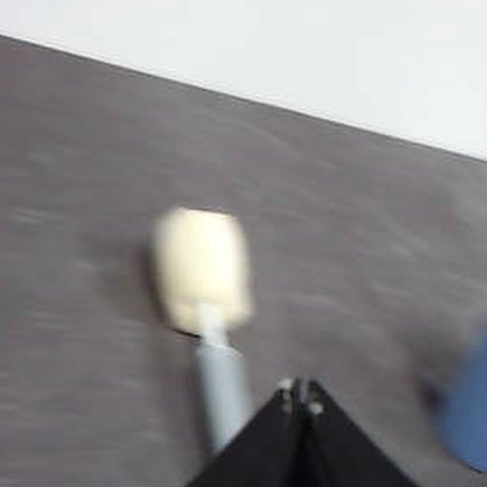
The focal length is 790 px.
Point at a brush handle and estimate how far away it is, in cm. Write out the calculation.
Location: (226, 400)
Edge pixels: (204, 398), (247, 391)
Apparent size = √((247 − 204)² + (398 − 391)²) = 44 px
Actual size ≈ 2.4 cm
Distance = focal length × actual size ÷ apparent size = 790 × 2.4 ÷ 44 = 43.1 cm
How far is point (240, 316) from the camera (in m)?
0.509
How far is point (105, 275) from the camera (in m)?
0.514
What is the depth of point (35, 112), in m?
0.656
